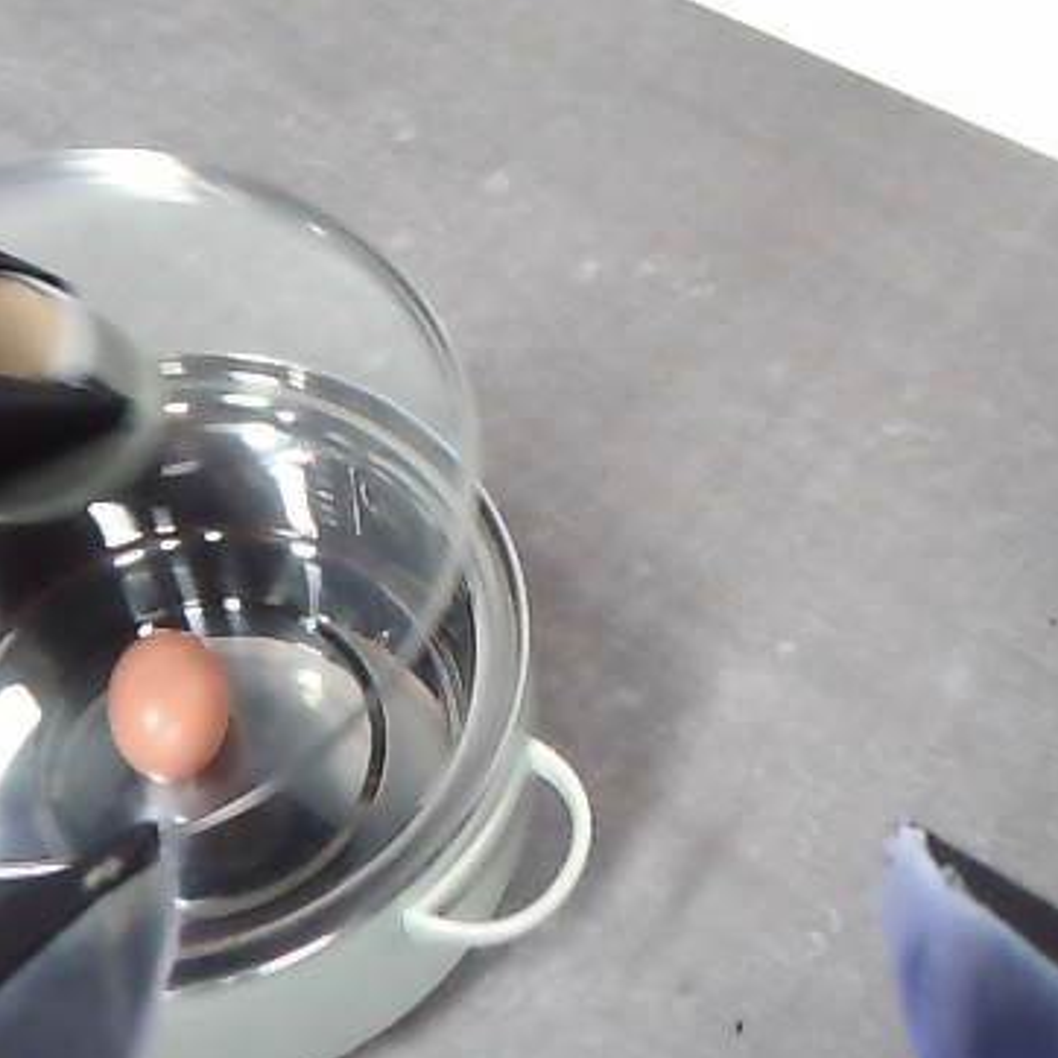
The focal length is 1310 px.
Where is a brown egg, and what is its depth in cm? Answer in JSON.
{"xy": [173, 708], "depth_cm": 45.9}
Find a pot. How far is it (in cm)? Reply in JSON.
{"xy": [454, 901], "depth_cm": 41.1}
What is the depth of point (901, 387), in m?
0.657
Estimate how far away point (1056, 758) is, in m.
0.556
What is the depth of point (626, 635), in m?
0.581
